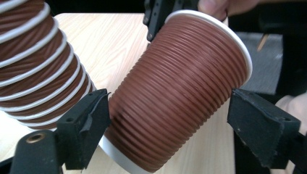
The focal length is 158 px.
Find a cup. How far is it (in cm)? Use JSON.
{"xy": [173, 90], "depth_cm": 10.6}
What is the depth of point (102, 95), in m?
0.090
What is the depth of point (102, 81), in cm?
32.0
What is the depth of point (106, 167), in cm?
20.9
